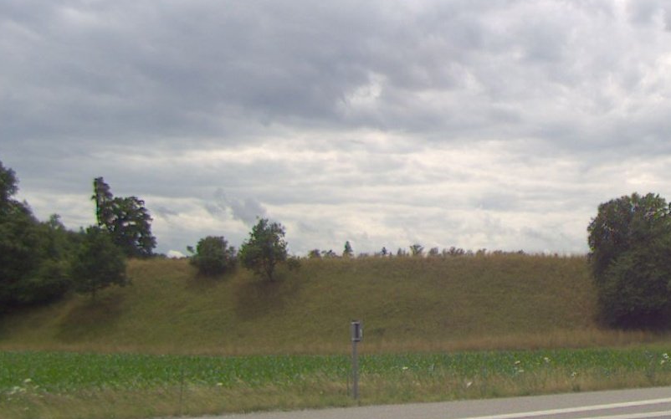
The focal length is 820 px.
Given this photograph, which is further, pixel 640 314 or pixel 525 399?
pixel 640 314

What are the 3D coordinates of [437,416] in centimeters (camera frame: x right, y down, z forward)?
(138, 268, 1086)

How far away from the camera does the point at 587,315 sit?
7436 centimetres

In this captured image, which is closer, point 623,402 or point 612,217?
point 623,402

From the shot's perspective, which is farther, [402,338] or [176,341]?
[176,341]

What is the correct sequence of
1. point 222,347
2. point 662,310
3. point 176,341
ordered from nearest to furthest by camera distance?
1. point 662,310
2. point 222,347
3. point 176,341

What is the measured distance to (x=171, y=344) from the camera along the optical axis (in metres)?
80.7

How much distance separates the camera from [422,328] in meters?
76.1

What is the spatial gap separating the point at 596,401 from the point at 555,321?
6436cm

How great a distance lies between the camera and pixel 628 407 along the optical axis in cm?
1131

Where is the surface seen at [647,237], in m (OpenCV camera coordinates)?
(28.22, 2.25, 71.43)

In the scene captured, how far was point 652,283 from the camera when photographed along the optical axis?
70.7m

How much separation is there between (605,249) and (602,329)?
9.30m

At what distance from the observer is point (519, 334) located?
69693 mm

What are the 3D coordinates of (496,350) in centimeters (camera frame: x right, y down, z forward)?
(1140, 957, 5681)

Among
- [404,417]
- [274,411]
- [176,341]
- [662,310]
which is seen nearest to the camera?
[404,417]

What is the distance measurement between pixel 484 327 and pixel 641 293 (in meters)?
14.5

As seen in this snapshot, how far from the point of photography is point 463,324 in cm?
7550

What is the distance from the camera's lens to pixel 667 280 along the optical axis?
69.5m

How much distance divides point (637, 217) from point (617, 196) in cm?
305

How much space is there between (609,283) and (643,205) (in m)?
9.94

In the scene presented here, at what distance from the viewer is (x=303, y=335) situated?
257 feet

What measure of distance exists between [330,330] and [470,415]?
67938 mm
